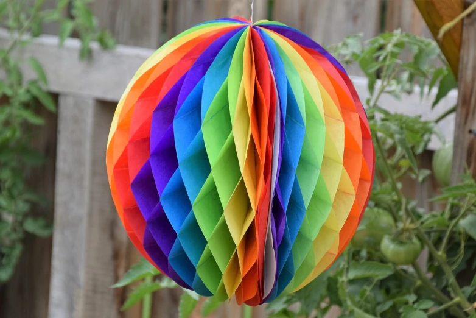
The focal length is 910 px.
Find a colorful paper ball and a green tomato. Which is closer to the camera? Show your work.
Colorful paper ball: pixel (240, 159), depth ≈ 87.4 cm
Green tomato: pixel (443, 164), depth ≈ 134.1 cm
Comparison: 87.4 < 134.1
Closer to the camera: colorful paper ball
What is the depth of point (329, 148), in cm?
92.3
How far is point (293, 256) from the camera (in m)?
0.930
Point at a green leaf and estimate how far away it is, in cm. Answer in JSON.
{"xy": [369, 270], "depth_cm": 119.8}
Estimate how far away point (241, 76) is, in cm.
91.0
